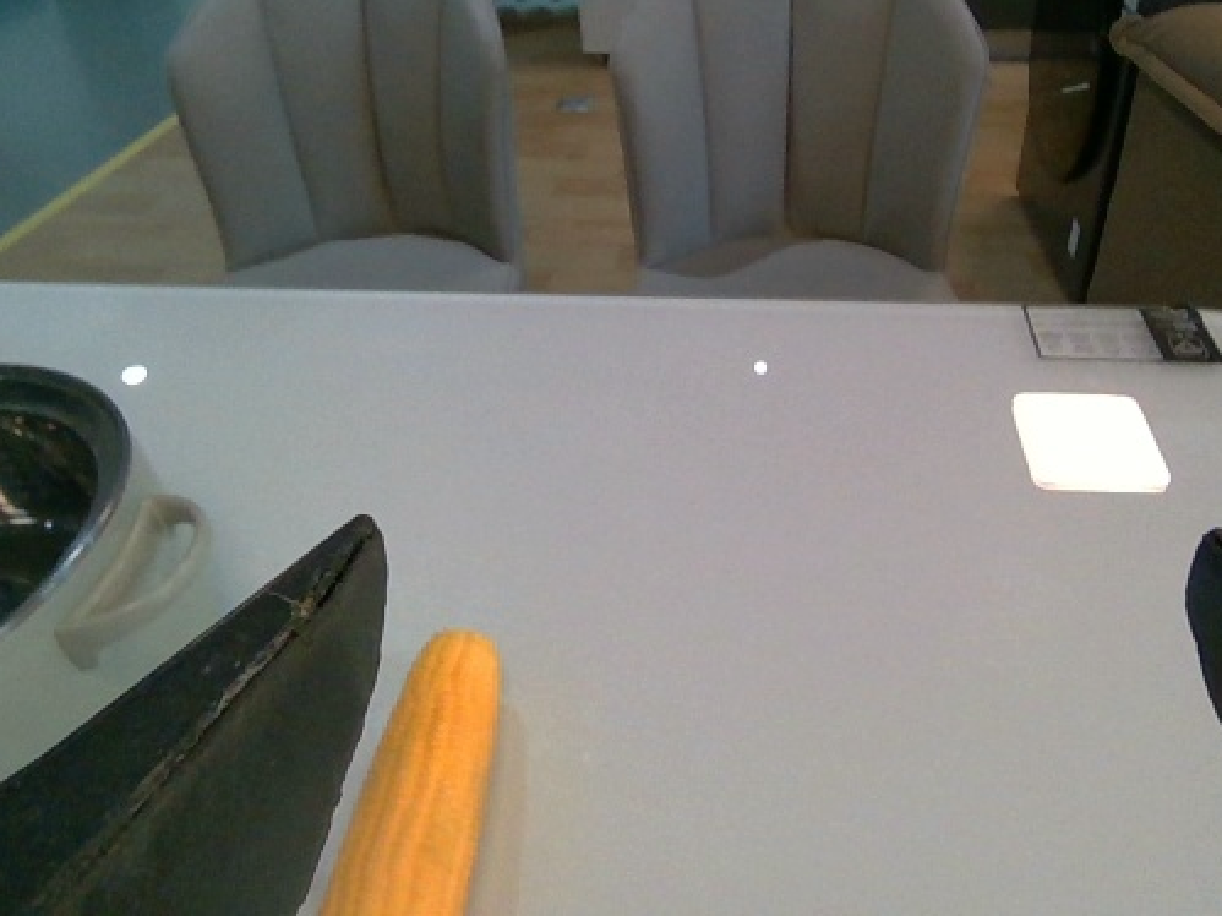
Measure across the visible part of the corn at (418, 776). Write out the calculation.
Physical size ≈ 4.9 cm
Opposite edges: (371, 768), (489, 790)
Apparent size = √((489 - 371)² + (790 - 768)²) = 120 px
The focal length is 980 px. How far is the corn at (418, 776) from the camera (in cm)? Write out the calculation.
Distance from the camera = focal length · physical size / apparent size = 980 · 4.9 / 120 = 40.0 cm
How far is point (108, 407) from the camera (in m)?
0.436
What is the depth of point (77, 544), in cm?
37.3
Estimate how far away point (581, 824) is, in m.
0.417
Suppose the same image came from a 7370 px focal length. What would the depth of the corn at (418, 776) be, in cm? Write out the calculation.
Distance from the camera = focal length · physical size / apparent size = 7370 · 4.9 / 120 = 300.9 cm
